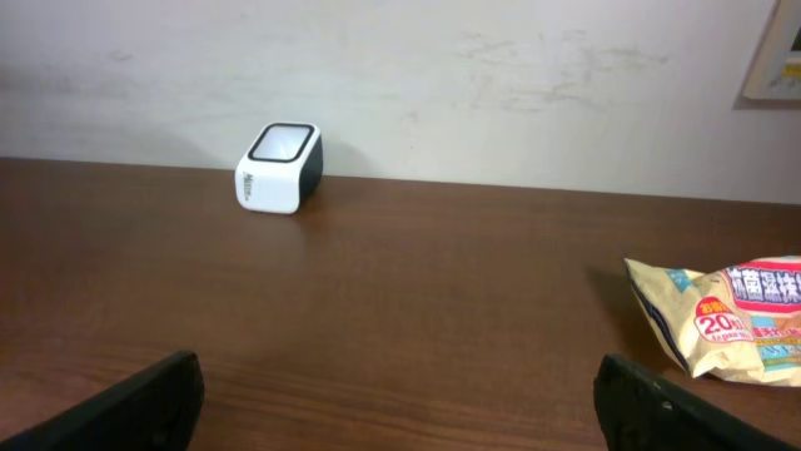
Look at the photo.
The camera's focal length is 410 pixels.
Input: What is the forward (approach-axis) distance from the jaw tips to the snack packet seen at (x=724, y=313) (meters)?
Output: 0.17 m
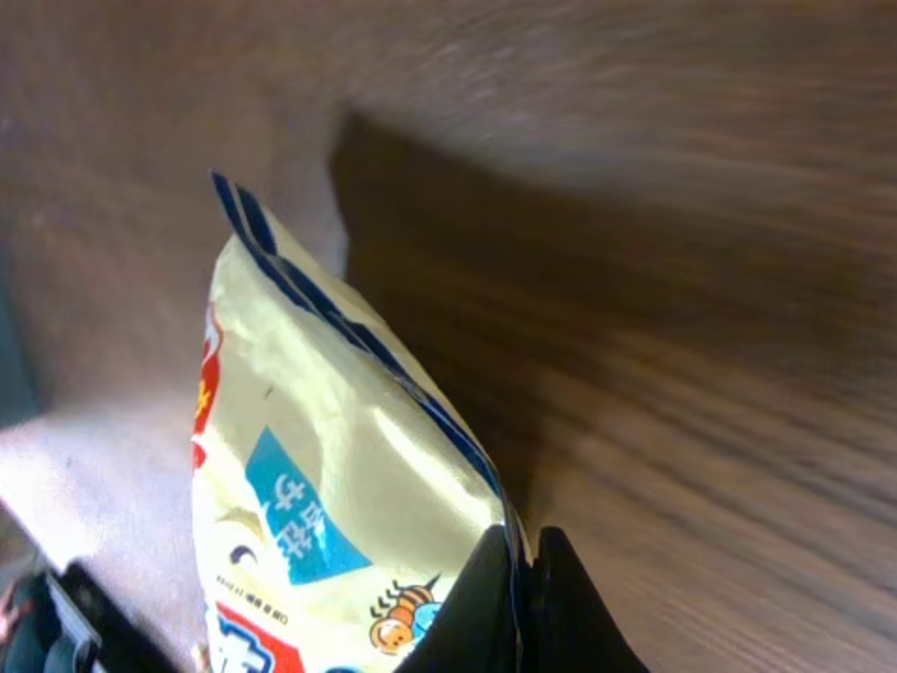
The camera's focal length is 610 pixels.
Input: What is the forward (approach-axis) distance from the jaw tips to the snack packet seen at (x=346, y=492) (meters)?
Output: 0.01 m
